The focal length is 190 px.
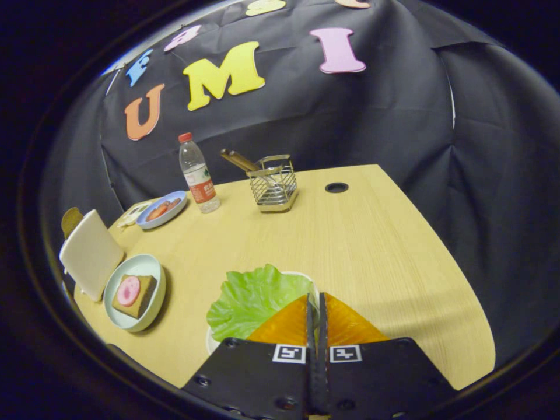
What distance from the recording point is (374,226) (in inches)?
11.08

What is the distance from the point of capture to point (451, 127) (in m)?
0.428

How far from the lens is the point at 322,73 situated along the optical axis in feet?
1.616

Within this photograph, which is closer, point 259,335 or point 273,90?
point 259,335

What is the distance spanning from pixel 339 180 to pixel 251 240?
289mm

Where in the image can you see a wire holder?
(274,182)

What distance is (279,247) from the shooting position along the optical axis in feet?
0.976

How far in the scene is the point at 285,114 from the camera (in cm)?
61.6

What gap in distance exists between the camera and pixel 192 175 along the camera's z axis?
0.420 meters

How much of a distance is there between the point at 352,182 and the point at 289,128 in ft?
1.217

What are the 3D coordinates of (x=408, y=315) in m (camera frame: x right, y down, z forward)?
(0.124, 0.128, 0.128)

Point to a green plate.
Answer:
[135, 291]

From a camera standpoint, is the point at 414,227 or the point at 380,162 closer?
the point at 414,227

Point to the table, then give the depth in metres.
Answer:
[361, 245], 0.251 metres

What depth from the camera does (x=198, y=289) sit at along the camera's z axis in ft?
0.804

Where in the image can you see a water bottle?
(198, 173)

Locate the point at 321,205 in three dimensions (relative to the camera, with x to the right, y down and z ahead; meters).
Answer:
(0.085, -0.010, 0.381)

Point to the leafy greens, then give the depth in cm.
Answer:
(251, 297), 17.6 cm

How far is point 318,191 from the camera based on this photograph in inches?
17.41

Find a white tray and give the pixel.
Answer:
[310, 281]

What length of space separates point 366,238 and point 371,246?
2.2cm

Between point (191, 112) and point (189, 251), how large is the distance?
0.688 metres

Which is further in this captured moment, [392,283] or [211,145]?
[211,145]
